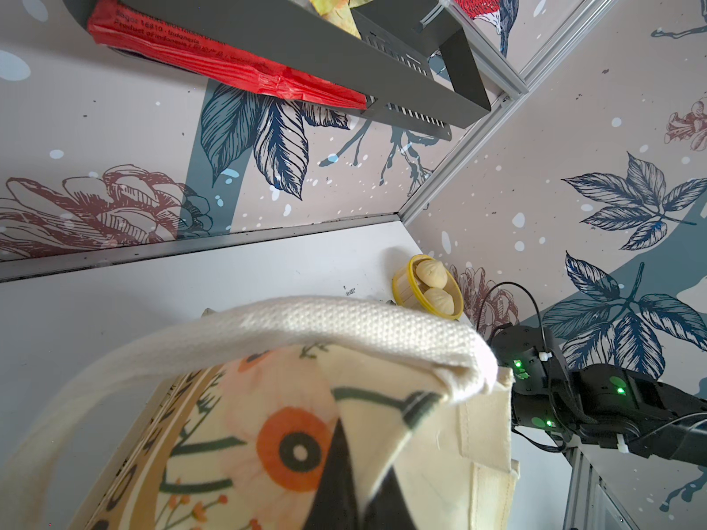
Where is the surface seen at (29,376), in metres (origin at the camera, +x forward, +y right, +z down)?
(0.294, -0.317, 0.102)

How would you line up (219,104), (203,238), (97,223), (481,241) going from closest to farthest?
(219,104) < (97,223) < (203,238) < (481,241)

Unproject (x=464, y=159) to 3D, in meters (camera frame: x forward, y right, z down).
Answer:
(0.805, 0.303, -0.270)

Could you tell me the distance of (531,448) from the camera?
2.156 ft

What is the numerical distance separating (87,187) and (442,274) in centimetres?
64.5

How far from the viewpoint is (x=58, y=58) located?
248 mm

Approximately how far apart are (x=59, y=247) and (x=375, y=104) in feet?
1.380

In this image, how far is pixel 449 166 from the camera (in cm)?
83.5

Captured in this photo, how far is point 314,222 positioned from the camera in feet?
2.284

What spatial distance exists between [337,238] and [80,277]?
0.440 meters

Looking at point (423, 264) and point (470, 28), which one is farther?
point (423, 264)

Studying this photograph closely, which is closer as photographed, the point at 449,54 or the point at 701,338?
the point at 449,54

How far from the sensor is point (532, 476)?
0.611 m

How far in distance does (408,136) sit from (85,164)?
1.799 ft

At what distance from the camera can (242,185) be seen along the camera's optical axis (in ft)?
1.591

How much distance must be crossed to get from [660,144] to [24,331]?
0.999m

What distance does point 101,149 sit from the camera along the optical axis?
323mm

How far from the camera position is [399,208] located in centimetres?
93.5

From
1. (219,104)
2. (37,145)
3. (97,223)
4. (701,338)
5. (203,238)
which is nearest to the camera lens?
(37,145)

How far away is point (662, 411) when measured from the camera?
0.319 metres

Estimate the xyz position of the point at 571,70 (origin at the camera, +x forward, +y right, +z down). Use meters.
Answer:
(0.629, 0.470, -0.392)

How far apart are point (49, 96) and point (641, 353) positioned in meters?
1.019
